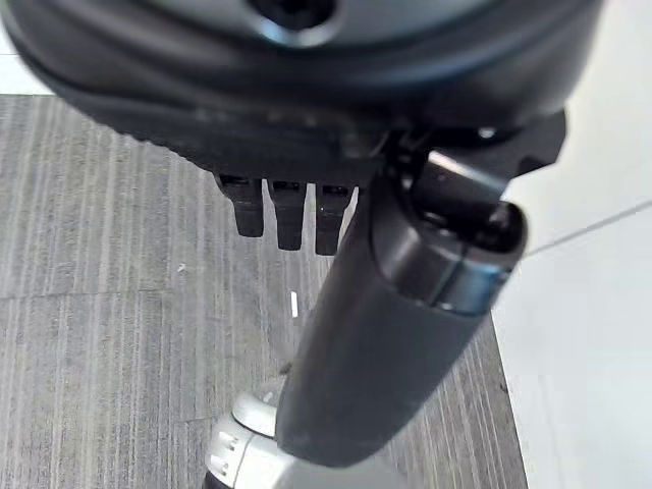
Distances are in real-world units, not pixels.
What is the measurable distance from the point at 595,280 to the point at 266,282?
530 mm

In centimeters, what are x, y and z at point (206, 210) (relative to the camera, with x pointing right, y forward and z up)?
(-25.7, 59.7, 8.8)

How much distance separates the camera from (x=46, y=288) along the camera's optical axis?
1.711 feet

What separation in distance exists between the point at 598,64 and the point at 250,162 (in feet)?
1.820

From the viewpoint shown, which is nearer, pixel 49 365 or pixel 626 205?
pixel 626 205

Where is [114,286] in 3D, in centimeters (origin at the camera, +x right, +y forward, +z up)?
(-39.2, 54.0, -5.4)

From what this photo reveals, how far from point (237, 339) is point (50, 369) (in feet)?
0.970

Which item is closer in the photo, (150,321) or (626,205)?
(626,205)

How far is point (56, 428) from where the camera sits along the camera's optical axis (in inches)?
19.26

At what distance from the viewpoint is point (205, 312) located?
0.556 meters

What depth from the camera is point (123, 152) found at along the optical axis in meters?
0.597

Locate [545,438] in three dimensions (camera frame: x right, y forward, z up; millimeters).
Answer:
(385, 571, -341)

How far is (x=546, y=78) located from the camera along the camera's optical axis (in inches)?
1.69

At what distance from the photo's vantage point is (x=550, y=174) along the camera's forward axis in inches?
19.99

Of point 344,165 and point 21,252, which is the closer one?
point 344,165

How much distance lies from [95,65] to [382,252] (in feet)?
0.163

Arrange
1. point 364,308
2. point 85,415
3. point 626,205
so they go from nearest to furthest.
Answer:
point 364,308 < point 626,205 < point 85,415

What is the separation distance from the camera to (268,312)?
57.5 centimetres

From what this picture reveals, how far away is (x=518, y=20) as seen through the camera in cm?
3.6

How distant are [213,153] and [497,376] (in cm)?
69.9

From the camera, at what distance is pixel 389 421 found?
79 mm

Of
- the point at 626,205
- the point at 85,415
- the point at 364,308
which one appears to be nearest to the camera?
the point at 364,308

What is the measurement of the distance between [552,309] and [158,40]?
0.638 metres
